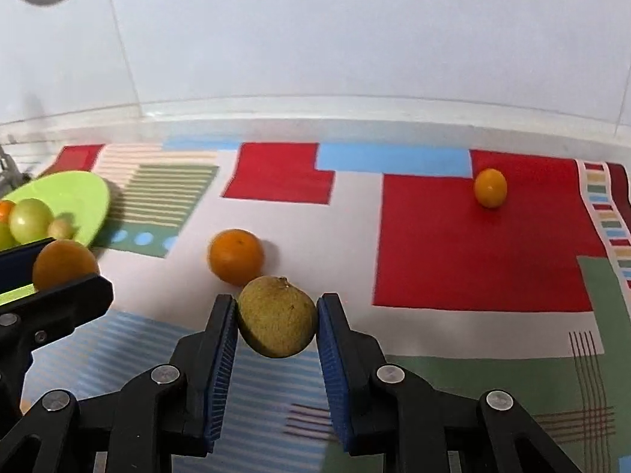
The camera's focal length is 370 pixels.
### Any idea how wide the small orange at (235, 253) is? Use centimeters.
About 4.0 centimeters, judging by the image.

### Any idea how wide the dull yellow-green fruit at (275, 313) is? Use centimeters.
About 2.4 centimeters, judging by the image.

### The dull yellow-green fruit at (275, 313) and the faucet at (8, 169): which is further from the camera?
Looks like the faucet.

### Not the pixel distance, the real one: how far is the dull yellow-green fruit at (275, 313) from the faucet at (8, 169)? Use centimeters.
53.2 centimeters or so.

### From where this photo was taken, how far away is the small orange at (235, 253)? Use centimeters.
Depth: 25.1 centimeters.

